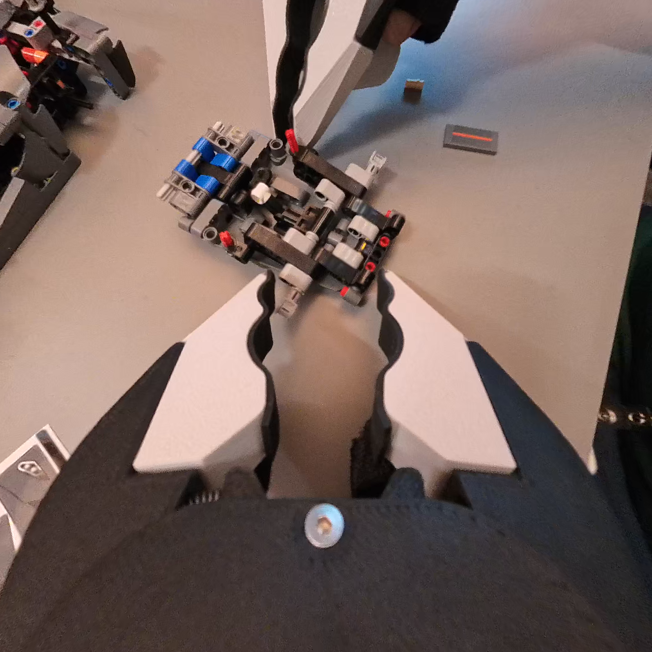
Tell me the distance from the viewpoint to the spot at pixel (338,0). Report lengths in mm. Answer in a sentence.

The depth of the spot at pixel (338,0) is 122 mm.

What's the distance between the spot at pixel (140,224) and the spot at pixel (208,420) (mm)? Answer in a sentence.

The real-world distance between the spot at pixel (140,224) and the spot at pixel (208,420) is approximately 158 mm.

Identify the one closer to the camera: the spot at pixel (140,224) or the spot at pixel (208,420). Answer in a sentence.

In this photo, of the spot at pixel (140,224) and the spot at pixel (208,420), the one closer to the camera is the spot at pixel (208,420).

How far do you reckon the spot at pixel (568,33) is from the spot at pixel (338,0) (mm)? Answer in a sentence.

The Euclidean distance from the spot at pixel (568,33) to the spot at pixel (338,0) measures 207 mm.

